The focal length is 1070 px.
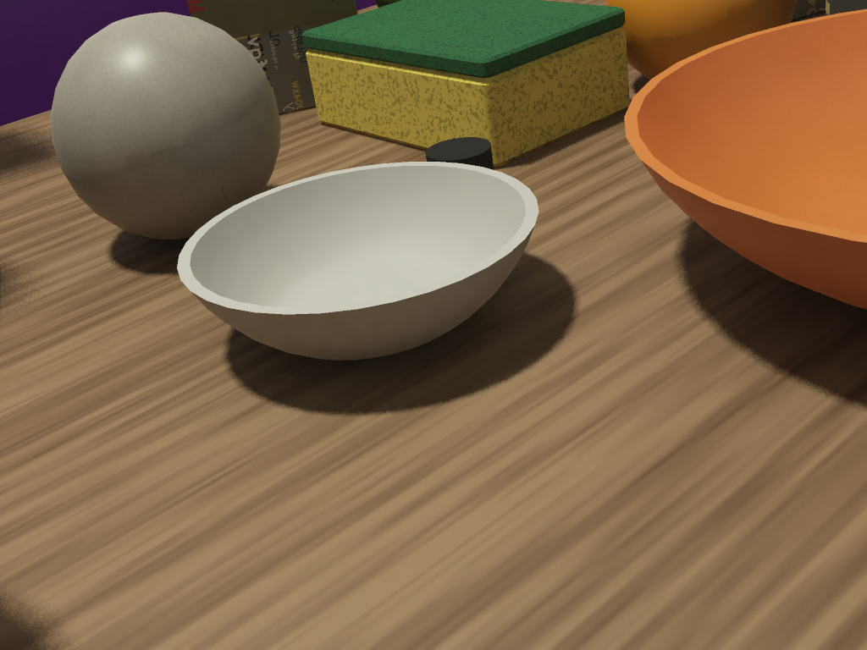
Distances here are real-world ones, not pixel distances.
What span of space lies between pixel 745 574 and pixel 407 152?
9.22 inches

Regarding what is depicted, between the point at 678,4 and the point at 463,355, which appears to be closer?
the point at 463,355

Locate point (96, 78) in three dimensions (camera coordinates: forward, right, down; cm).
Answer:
(29.1, -9.2, -6.7)

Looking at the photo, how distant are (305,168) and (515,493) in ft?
0.679

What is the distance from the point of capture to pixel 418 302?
0.722 ft

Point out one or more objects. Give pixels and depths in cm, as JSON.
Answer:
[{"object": "bowl", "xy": [361, 256], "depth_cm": 28.6}, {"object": "sponge", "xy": [472, 72], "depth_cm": 33.5}]

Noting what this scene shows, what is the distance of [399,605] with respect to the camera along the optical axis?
6.89 inches

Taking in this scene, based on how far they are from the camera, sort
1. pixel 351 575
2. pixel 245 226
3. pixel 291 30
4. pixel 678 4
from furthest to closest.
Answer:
pixel 291 30 → pixel 678 4 → pixel 245 226 → pixel 351 575

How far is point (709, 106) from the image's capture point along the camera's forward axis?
0.950 ft

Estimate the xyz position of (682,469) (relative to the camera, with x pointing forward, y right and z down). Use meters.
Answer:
(0.196, 0.046, 0.026)

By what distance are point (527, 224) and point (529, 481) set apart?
0.067 meters

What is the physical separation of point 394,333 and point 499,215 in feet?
0.184

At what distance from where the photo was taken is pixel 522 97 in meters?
0.343

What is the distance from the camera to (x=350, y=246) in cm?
28.8

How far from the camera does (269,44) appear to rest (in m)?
0.424

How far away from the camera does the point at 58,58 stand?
382.3 centimetres

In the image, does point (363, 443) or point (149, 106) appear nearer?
point (363, 443)

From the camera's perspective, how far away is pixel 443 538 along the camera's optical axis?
0.188m
